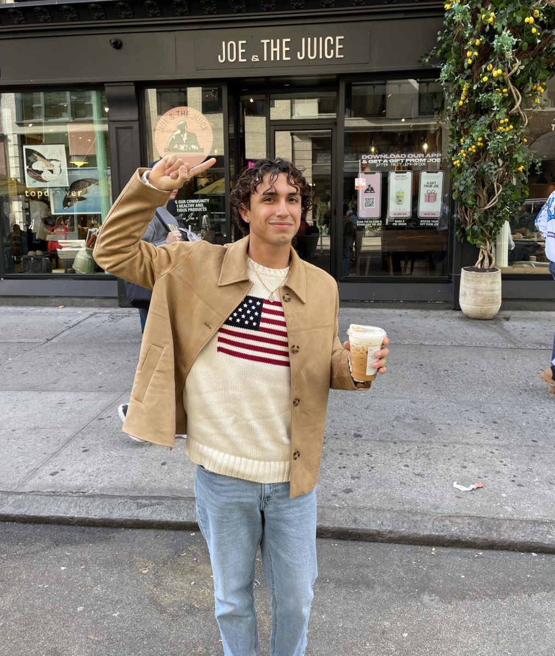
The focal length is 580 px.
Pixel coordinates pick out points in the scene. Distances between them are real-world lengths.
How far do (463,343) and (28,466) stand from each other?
4906mm

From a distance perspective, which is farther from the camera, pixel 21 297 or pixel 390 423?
pixel 21 297

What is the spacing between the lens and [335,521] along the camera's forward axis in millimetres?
3275

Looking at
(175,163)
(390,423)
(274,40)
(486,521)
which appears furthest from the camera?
(274,40)

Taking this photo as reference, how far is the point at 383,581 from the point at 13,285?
27.3ft

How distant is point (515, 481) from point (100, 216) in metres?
7.65

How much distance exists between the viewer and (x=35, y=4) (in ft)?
26.9

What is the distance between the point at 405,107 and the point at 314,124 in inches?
53.8

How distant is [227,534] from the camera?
189 centimetres

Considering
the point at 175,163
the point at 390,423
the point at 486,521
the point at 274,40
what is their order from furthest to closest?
1. the point at 274,40
2. the point at 390,423
3. the point at 486,521
4. the point at 175,163

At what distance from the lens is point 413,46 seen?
7.86 metres

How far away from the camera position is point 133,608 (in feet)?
8.79

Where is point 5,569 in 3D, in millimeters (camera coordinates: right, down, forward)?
(-1391, 1236, 2982)

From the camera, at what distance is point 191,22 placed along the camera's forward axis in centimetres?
814

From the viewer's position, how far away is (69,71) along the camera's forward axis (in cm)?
854

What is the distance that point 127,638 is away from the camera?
2.49m

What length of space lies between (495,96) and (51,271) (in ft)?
23.0

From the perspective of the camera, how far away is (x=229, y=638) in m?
1.96

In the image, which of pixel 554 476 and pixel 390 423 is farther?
pixel 390 423

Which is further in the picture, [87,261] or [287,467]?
[87,261]

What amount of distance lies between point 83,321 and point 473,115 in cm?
586

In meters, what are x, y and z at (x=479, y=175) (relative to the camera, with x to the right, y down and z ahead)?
(2.56, -1.94, 7.42)

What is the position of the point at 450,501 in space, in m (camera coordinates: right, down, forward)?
(1.02, 1.02, 3.43)
